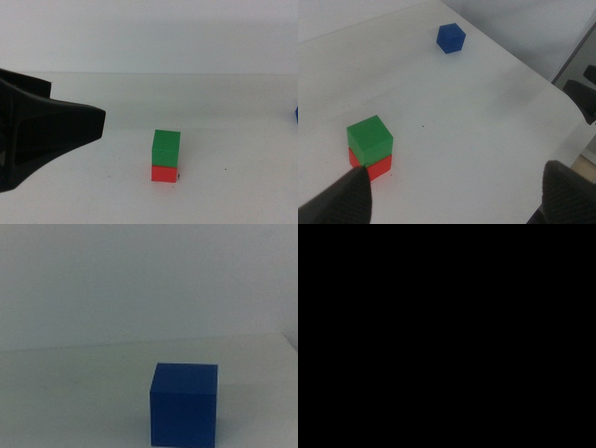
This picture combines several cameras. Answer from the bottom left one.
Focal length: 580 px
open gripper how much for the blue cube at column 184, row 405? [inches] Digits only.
2.0
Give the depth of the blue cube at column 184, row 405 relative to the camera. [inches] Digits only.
17.4
